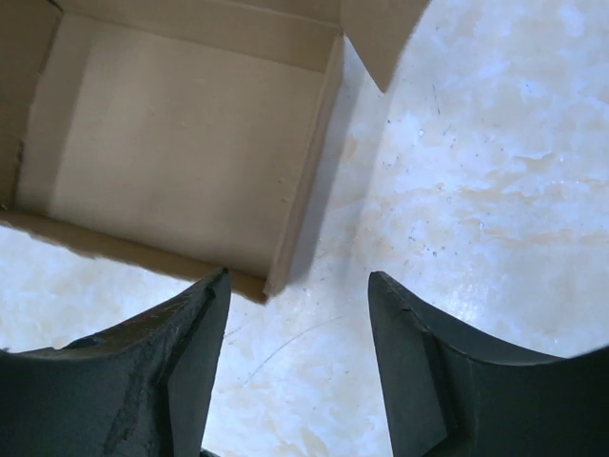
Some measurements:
> In the actual world, the surface at 424,150 is how far from the surface at 449,350 in meters? A rough figure will do.
Approx. 0.24 m.
> The surface at 280,112 — depth in meters? A rough figure will do.
Approx. 0.31 m.
> Estimate how far the surface at 264,334 lies from the surface at 383,407 in the physical scene. Answer in meters. A rough figure will do.
Approx. 0.11 m.
> what is distance of the surface at 383,407 to the camera
Answer in meters. A rough figure will do.
Approx. 0.28 m.
> The surface at 189,404 and the surface at 264,334: which is further from the camera?
The surface at 264,334.
